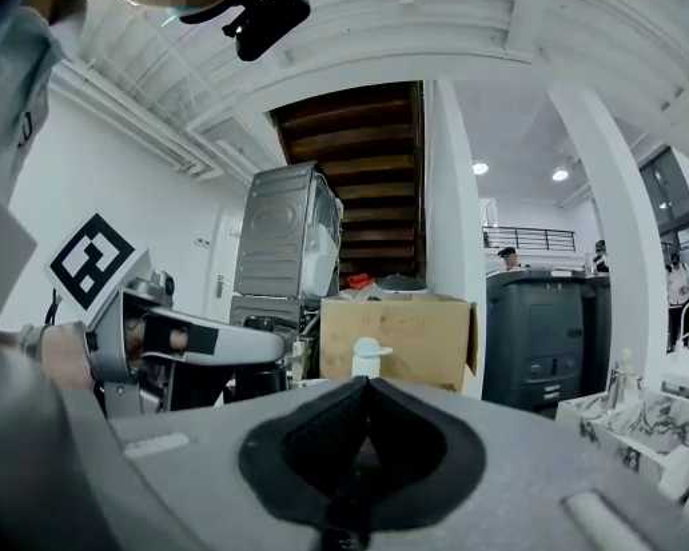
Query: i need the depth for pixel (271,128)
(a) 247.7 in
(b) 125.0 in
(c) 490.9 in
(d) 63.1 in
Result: d
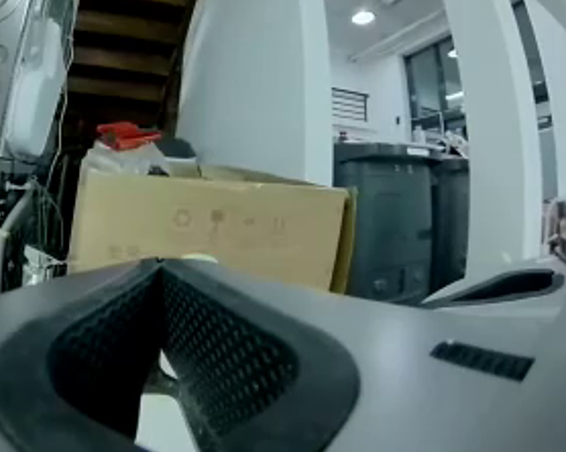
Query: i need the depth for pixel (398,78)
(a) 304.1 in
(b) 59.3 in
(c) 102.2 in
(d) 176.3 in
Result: a
